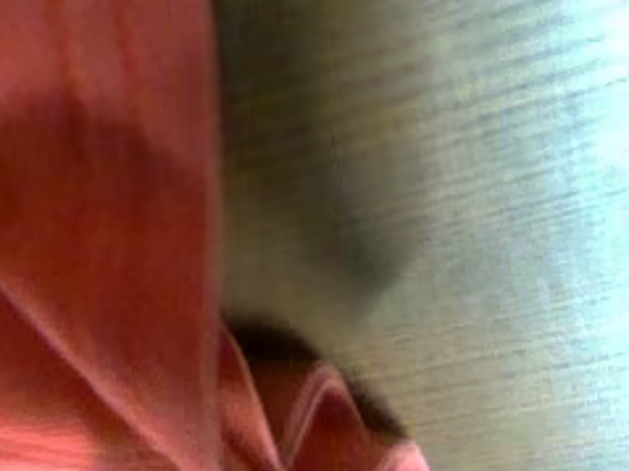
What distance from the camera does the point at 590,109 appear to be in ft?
0.32

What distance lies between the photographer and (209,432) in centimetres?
11.1

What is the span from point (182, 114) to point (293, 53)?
0.01 meters

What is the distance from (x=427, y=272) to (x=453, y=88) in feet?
0.09

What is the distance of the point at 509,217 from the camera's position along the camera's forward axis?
4.26 inches

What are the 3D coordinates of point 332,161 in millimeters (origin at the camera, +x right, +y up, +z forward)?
(2, 9, 101)

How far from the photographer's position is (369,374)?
0.415ft

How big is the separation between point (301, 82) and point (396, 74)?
0.033ft

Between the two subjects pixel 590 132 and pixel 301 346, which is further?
pixel 301 346

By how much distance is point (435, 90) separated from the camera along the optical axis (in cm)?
9.6

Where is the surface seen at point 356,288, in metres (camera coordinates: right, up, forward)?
(0.005, -0.007, 0.115)

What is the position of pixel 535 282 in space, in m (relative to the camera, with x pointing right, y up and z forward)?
(0.027, -0.006, 0.116)

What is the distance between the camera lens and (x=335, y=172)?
10.2cm

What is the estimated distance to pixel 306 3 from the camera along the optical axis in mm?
88

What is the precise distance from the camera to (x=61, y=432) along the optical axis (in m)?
0.12

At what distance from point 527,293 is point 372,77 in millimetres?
40

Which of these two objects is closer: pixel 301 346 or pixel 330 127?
pixel 330 127

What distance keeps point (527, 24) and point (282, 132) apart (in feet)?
0.09

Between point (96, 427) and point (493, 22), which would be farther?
point (96, 427)

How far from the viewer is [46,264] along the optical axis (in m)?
0.10
